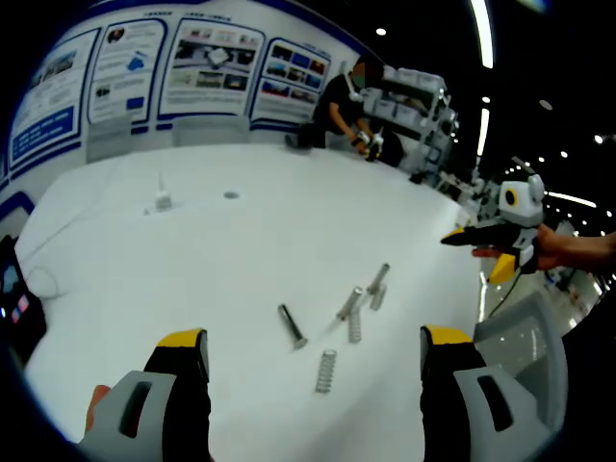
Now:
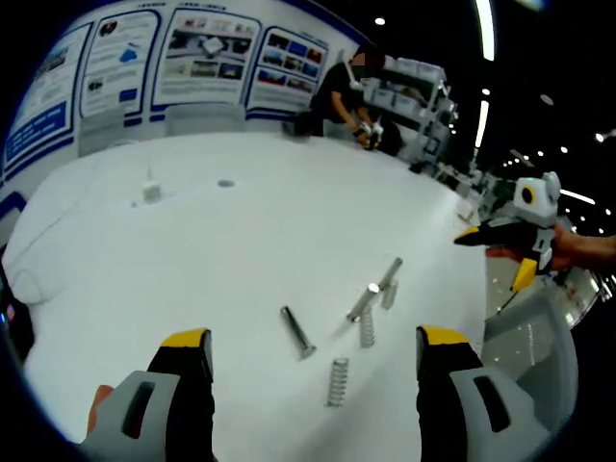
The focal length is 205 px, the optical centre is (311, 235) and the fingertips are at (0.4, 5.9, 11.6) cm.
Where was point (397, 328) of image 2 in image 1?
[386, 327]
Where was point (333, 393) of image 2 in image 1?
[321, 380]
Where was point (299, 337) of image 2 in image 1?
[294, 330]
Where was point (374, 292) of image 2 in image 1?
[360, 294]
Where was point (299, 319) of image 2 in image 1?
[295, 315]
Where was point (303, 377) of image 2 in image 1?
[296, 366]
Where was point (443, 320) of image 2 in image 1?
[432, 321]
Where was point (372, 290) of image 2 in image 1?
[357, 292]
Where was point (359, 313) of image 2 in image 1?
[348, 313]
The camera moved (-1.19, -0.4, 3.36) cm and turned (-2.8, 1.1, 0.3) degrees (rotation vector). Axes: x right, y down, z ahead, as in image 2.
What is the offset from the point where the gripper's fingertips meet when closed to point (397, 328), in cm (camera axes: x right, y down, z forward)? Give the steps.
Same point in image 1: (386, 327)
Lens distortion: too large to triangulate
Estimated depth ~ 23.1 cm
Right of the camera ~ 11.4 cm
Down from the camera ~ 12.2 cm
Offset = (right, down, depth) - fingertips = (11.4, 12.2, 23.1) - (0.4, 5.9, 11.6) = (11.0, 6.3, 11.5) cm
Would the fingertips close on that exact spot? no
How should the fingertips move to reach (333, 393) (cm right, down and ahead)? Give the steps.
Same point in image 1: (321, 380)
Lens distortion: too large to triangulate
Estimated depth ~ 15.1 cm
Right of the camera ~ 2.1 cm
Down from the camera ~ 15.0 cm
Offset = (right, down, depth) - fingertips = (2.1, 15.0, 15.1) - (0.4, 5.9, 11.6) = (1.7, 9.1, 3.5) cm
Would the fingertips close on that exact spot? no
